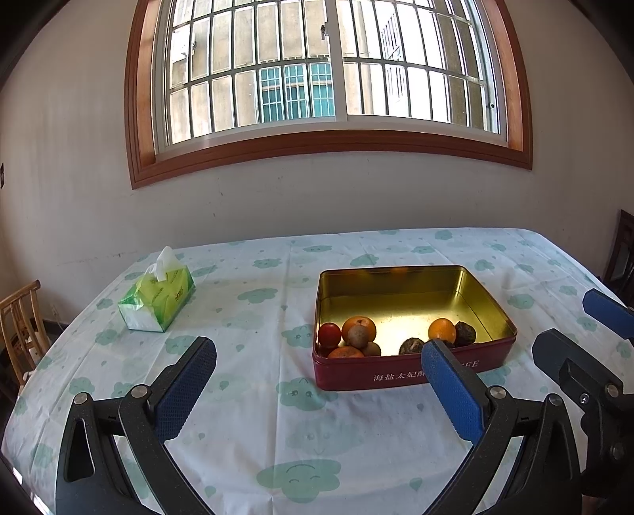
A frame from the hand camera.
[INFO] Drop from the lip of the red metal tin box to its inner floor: 0.047 m
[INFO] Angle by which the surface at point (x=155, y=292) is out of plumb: 60°
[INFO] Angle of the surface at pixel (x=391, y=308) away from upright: 88°
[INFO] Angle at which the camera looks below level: 25°
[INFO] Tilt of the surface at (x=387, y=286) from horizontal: 88°
